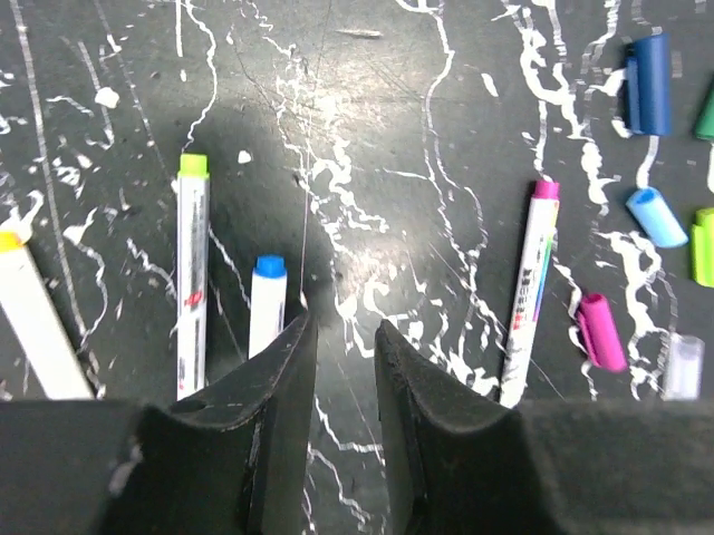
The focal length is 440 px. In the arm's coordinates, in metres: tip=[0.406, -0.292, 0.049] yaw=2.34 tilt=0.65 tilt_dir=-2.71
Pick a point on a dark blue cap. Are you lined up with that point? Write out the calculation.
Dark blue cap: at (271, 264)
Where the gripper would land if lowered vertically: (324, 294)
Gap right in the image ≈ -0.021 m
Gap up in the image ≈ 0.017 m
Image right, in the arm's axes = (cos(yaw), sin(yaw)) = (cos(2.34), sin(2.34)) = (-0.696, 0.718)
Image up, in the arm's axes = (-sin(yaw), cos(yaw)) = (-0.718, -0.696)
Move = gap right × image right + gap up × image up = -0.021 × (-0.696, 0.718) + 0.017 × (-0.718, -0.696) = (0.002, -0.027) m
Goal = tip + move = (0.406, -0.292) + (0.002, -0.027) = (0.408, -0.319) m
Length of the move = √(0.002² + (-0.027)²) = 0.027 m
Lined up (within 0.02 m)? 0.027 ≥ 0.02, so no
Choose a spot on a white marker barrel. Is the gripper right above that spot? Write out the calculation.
White marker barrel: at (269, 289)
Where the gripper would land if lowered vertically: (324, 294)
Gap right in the image ≈ -0.023 m
Gap up in the image ≈ 0.007 m
Image right, in the arm's axes = (cos(yaw), sin(yaw)) = (cos(2.34), sin(2.34)) = (-0.696, 0.718)
Image up, in the arm's axes = (-sin(yaw), cos(yaw)) = (-0.718, -0.696)
Move = gap right × image right + gap up × image up = -0.023 × (-0.696, 0.718) + 0.007 × (-0.718, -0.696) = (0.011, -0.021) m
Goal = tip + move = (0.406, -0.292) + (0.011, -0.021) = (0.417, -0.313) m
Length of the move = √(0.011² + (-0.021)²) = 0.024 m
Lined up (within 0.02 m)? 0.024 ≥ 0.02, so no
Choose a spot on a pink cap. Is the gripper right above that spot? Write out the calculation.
Pink cap: at (600, 337)
Where the gripper would land if lowered vertically: (324, 294)
Gap right in the image ≈ 0.135 m
Gap up in the image ≈ -0.029 m
Image right, in the arm's axes = (cos(yaw), sin(yaw)) = (cos(2.34), sin(2.34)) = (-0.696, 0.718)
Image up, in the arm's axes = (-sin(yaw), cos(yaw)) = (-0.718, -0.696)
Move = gap right × image right + gap up × image up = 0.135 × (-0.696, 0.718) + (-0.029) × (-0.718, -0.696) = (-0.073, 0.117) m
Goal = tip + move = (0.406, -0.292) + (-0.073, 0.117) = (0.333, -0.175) m
Length of the move = √((-0.073)² + 0.117²) = 0.138 m
Lined up (within 0.02 m)? 0.138 ≥ 0.02, so no
